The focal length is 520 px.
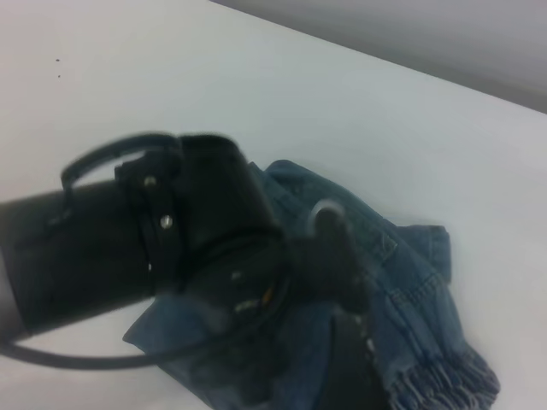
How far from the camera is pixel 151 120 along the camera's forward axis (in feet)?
1.935

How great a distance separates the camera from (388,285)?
43.2 cm

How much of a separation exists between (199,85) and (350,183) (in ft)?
0.696

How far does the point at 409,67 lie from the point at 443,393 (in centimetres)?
39.8

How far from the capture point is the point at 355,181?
1.731 feet

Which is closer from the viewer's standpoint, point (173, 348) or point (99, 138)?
point (173, 348)

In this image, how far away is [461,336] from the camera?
0.427 meters

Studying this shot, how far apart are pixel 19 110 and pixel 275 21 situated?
332mm

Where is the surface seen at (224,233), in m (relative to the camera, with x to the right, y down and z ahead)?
(-0.020, 0.010, 0.227)

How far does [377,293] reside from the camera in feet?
1.414

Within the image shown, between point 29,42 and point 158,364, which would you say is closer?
point 158,364

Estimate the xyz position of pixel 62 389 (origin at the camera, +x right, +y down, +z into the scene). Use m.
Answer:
(-0.190, 0.166, 0.484)

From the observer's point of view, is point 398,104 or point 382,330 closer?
point 382,330

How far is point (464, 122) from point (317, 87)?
0.159m

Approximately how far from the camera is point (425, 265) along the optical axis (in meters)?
0.440

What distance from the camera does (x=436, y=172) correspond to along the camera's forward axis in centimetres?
52.1

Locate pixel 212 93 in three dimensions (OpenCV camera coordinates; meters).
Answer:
(-0.065, -0.133, 0.593)

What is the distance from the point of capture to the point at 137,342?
472 mm

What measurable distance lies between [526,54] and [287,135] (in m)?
0.276

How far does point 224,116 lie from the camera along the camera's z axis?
579 mm

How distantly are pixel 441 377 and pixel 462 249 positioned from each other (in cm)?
13.5
